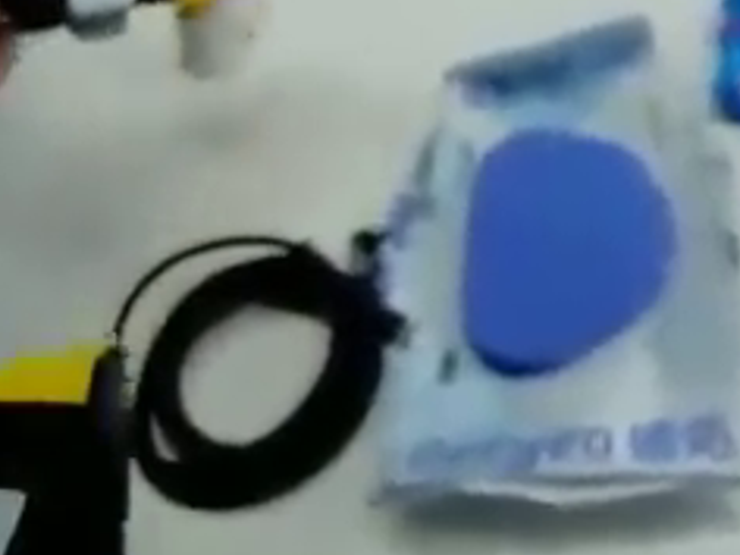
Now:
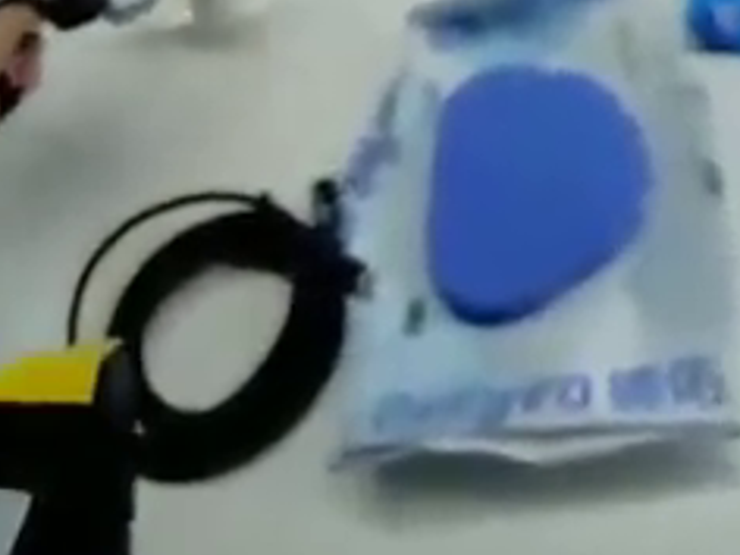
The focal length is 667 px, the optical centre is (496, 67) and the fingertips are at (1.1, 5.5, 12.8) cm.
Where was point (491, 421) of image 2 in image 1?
[520, 467]
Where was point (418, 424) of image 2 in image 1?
[451, 467]
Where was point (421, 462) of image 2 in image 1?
[453, 502]
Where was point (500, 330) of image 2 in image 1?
[527, 382]
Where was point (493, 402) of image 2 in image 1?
[522, 450]
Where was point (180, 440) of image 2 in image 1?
[218, 470]
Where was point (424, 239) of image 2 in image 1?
[459, 294]
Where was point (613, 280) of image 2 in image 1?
[635, 340]
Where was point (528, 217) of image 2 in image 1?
[558, 278]
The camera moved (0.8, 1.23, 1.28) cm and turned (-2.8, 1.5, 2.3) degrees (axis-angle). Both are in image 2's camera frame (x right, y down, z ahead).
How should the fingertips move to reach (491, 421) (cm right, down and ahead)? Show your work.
Same point in image 1: (520, 467)
Lens distortion: too large to triangulate
Depth ≈ 14.2 cm
Right of the camera ≈ -0.1 cm
Down from the camera ≈ 8.4 cm
Offset = (right, down, depth) - fingertips = (-0.1, 8.4, 14.2) - (1.1, 5.5, 12.8) = (-1.2, 2.9, 1.4) cm
Would the fingertips close on that exact spot? no
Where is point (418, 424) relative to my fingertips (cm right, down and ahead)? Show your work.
Same point in image 1: (451, 467)
Lens distortion: too large to triangulate
Depth ≈ 14.6 cm
Right of the camera ≈ -1.9 cm
Down from the camera ≈ 8.8 cm
Offset = (right, down, depth) - fingertips = (-1.9, 8.8, 14.6) - (1.1, 5.5, 12.8) = (-3.0, 3.3, 1.8) cm
Would the fingertips close on that exact spot? no
